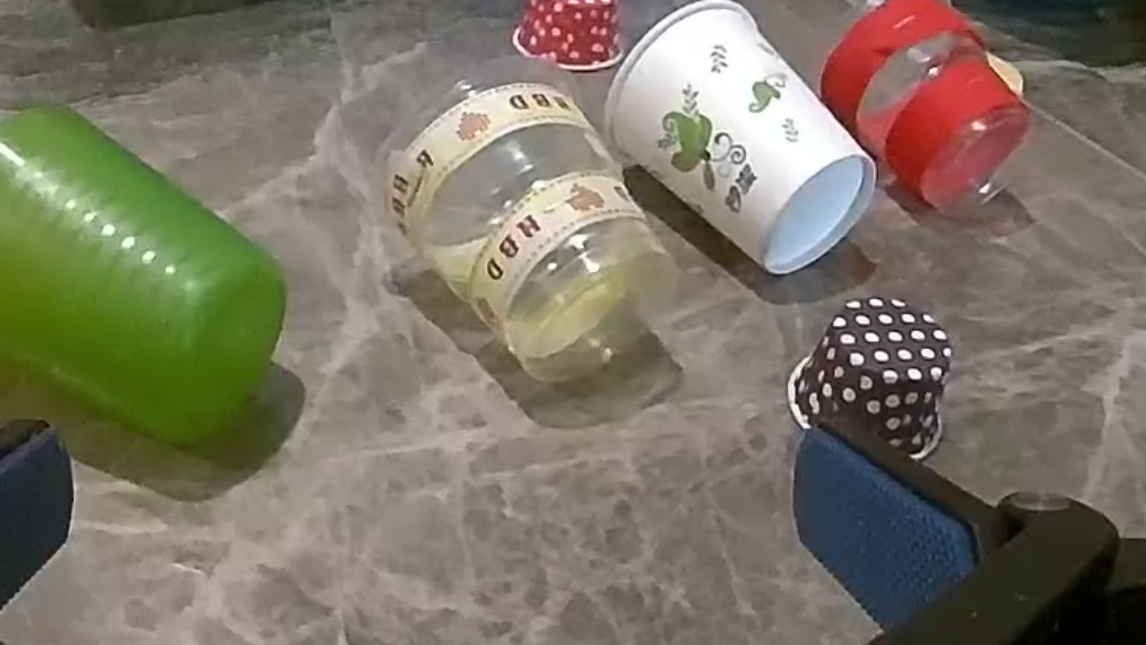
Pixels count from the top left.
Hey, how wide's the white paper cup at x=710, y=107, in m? approximately 0.058 metres
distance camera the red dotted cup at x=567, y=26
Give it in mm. approximately 482 millimetres
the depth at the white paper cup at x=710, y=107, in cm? approximately 36.4 centimetres
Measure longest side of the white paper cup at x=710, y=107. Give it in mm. approximately 97 millimetres
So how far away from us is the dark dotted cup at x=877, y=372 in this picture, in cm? approximately 29.0 centimetres
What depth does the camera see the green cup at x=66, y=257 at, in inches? approximately 10.6 inches
